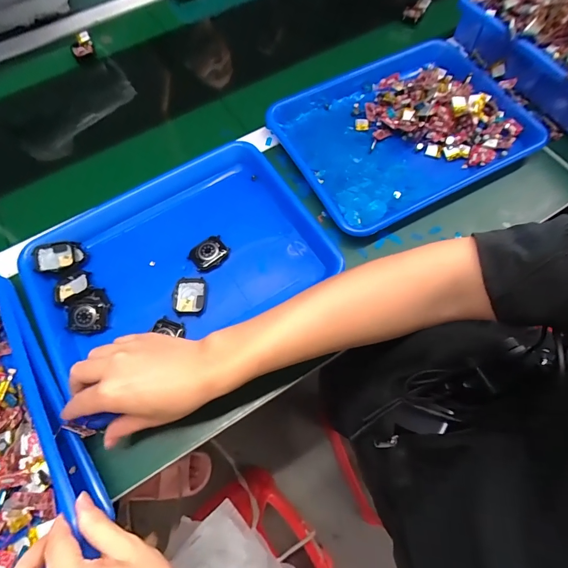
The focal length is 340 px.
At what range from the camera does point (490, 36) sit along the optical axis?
51.9 cm

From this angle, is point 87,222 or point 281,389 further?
point 87,222

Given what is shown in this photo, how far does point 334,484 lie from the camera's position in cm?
95.7

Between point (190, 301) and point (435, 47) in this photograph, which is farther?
point (435, 47)

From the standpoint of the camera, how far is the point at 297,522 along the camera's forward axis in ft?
2.713

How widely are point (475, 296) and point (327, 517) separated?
0.880 meters

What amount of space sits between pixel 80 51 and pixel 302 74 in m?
0.385

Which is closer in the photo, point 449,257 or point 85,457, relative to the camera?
point 449,257

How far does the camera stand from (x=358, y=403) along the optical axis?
1.753 feet

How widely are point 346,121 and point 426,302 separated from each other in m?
0.348

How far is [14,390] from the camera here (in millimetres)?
336

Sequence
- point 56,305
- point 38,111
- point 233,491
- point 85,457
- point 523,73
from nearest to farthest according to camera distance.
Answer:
point 85,457 → point 56,305 → point 523,73 → point 38,111 → point 233,491

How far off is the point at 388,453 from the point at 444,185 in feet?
1.208

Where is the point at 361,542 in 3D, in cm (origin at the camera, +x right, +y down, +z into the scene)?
(20.3, 68.1, 89.8)

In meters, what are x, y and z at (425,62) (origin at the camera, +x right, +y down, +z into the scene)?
(0.229, -0.358, 0.552)

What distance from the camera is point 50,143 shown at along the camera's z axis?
2.410ft

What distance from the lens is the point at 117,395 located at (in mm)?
276

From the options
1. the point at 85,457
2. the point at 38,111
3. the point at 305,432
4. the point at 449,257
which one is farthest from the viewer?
the point at 305,432

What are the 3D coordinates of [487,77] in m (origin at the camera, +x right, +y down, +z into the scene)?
(0.312, -0.316, 0.524)

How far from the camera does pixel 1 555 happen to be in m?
0.285

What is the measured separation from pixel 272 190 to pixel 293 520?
0.790 m

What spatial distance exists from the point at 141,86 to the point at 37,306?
2.680 feet

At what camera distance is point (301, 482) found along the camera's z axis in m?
0.947
